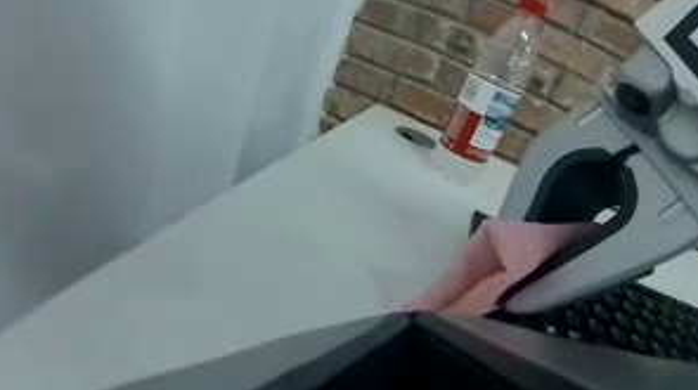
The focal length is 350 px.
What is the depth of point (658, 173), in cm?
14.3
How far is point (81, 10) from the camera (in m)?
0.217
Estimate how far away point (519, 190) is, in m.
0.190
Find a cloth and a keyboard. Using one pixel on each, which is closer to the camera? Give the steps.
Cloth: pixel (505, 251), depth ≈ 14.5 cm
Keyboard: pixel (637, 320), depth ≈ 22.6 cm
Depths: 14.5 < 22.6
Closer to the camera: cloth
